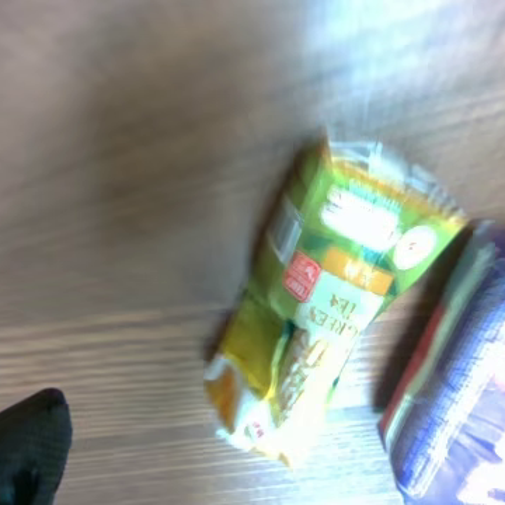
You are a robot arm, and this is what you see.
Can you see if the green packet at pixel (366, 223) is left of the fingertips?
No
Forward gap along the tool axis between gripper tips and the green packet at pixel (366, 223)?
8.0cm
